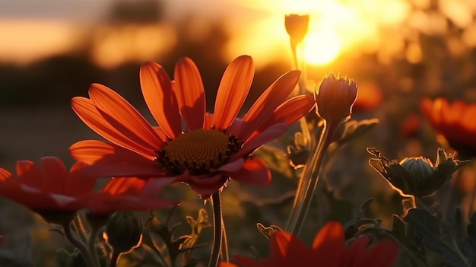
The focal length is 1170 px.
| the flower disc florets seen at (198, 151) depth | 30.9 centimetres |
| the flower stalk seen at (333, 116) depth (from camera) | 30.2 centimetres |
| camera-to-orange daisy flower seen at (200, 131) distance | 32.1 centimetres |
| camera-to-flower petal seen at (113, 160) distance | 30.1 centimetres |
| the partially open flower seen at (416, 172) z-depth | 29.9 centimetres |
